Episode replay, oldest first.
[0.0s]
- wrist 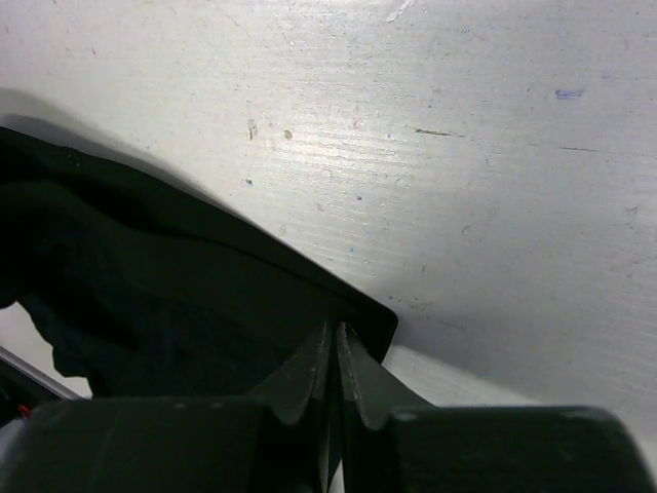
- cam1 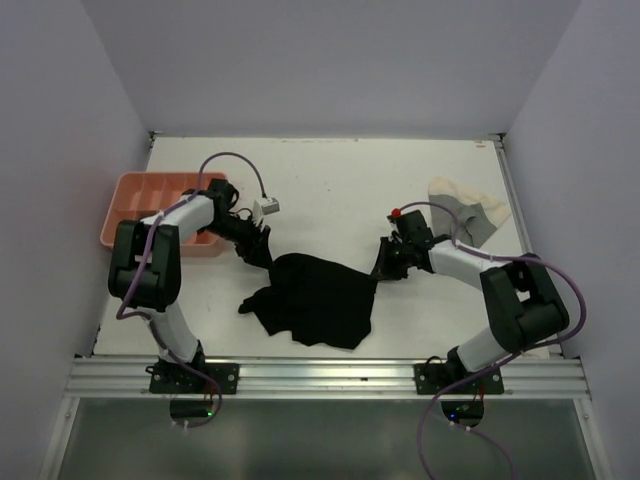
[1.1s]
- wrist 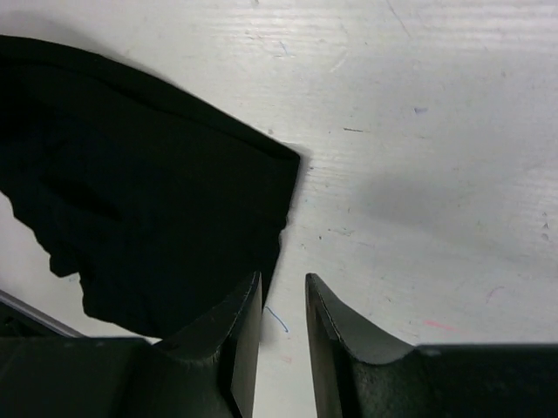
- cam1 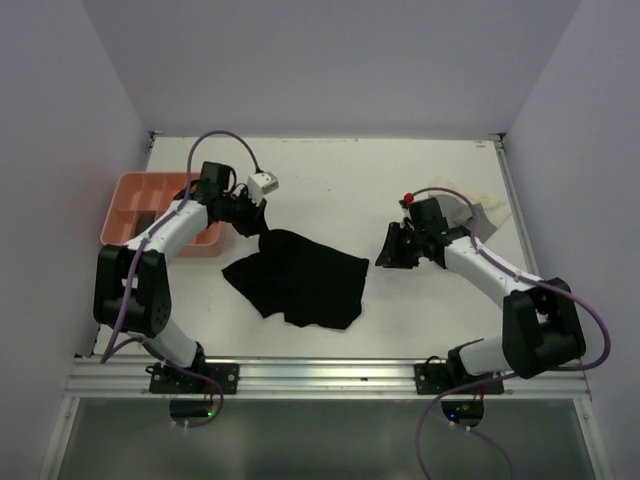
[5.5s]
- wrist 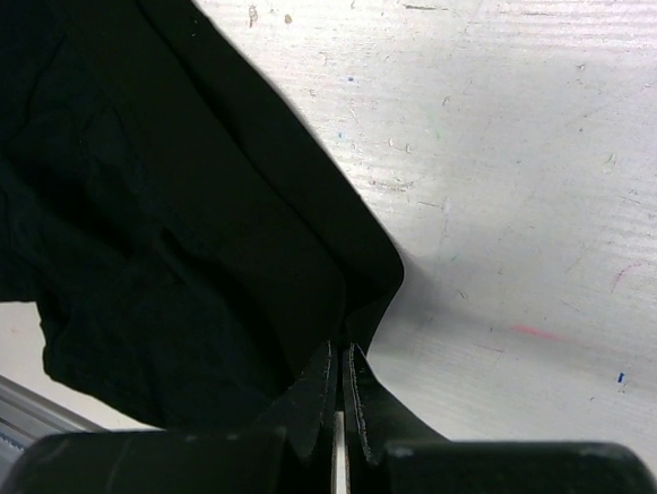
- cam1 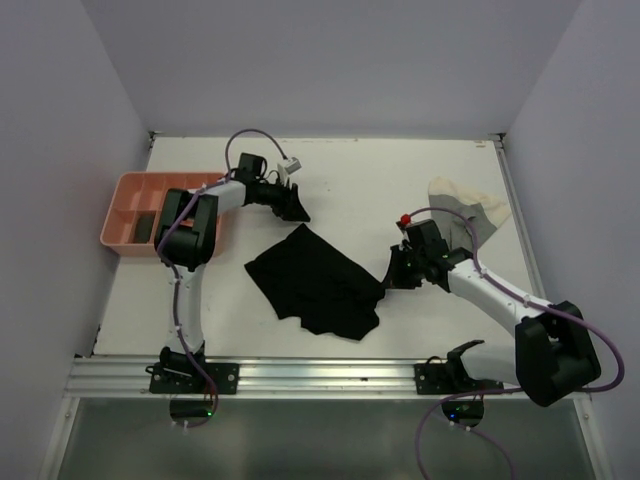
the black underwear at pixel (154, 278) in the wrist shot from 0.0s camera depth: 19.3cm.
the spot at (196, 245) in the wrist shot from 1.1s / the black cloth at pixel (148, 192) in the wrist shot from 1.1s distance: 5.4cm.
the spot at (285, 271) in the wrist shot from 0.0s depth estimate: 15.7cm.
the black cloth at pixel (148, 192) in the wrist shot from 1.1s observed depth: 25.5cm.
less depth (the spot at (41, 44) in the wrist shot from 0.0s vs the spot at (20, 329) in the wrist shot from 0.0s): The spot at (41, 44) in the wrist shot from 0.0s.
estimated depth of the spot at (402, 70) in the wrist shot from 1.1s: 15.3cm.
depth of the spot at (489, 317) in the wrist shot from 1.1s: 17.5cm.
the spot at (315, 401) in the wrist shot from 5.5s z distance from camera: 8.9cm.
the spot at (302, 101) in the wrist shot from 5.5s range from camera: 17.0cm.
